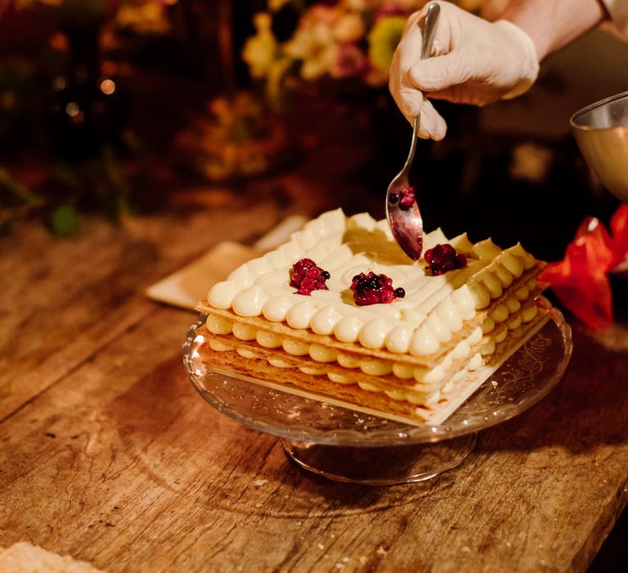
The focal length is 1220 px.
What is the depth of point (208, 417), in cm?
104.3
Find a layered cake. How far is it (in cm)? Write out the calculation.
Location: (373, 315)
Opposite edges: (206, 320), (542, 313)
Span in pixels = sqrt((542 - 206)^2 + (320 - 313)^2) = 336 px
Actual span: about 25.9 cm
Distance = focal length * actual span / span in pixels = 1220 * 25.9 / 336 = 94.0 cm
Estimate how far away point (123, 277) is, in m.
1.318
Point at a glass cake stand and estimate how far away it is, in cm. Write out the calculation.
Location: (376, 435)
Opposite edges: (216, 408), (559, 379)
Span in pixels = sqrt((559 - 216)^2 + (408 - 379)^2) = 344 px
Actual span: about 26.6 cm
Distance = focal length * actual span / span in pixels = 1220 * 26.6 / 344 = 94.3 cm
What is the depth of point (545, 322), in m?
1.025
